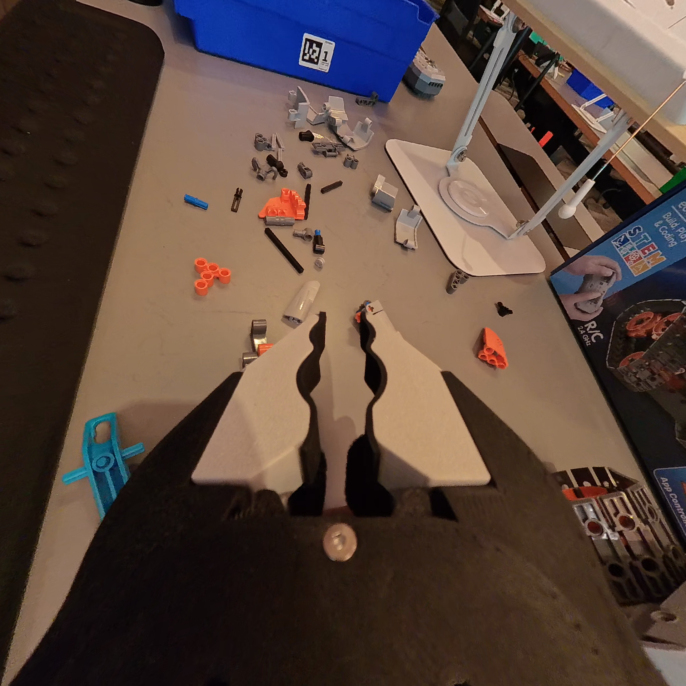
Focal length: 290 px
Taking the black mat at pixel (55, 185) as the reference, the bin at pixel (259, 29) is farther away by 150 mm.
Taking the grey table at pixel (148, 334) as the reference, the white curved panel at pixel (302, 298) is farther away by 41 mm.
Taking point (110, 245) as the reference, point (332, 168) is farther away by 133 mm.
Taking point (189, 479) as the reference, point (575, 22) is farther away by 148 mm.
